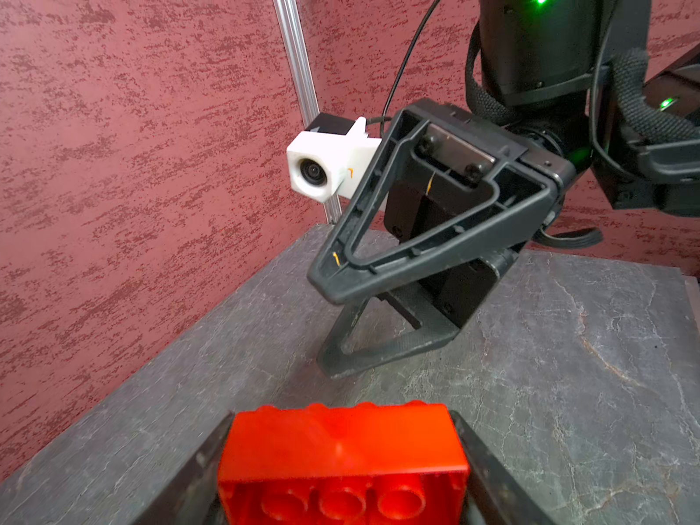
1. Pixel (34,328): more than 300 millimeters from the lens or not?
Yes.
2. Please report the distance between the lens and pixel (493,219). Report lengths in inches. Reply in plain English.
Seen from the camera, pixel (493,219) lies at a depth of 4.5 inches.
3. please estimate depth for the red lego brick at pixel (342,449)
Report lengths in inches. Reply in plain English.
The distance from the camera to the red lego brick at pixel (342,449) is 3.0 inches.
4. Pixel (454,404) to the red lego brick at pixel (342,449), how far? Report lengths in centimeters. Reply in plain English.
The red lego brick at pixel (342,449) lies at a distance from pixel (454,404) of about 32.2 centimeters.
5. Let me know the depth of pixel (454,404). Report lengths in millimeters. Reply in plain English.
The estimated depth of pixel (454,404) from the camera is 351 millimeters.
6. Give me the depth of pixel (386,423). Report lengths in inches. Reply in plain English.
The camera is separated from pixel (386,423) by 3.2 inches.
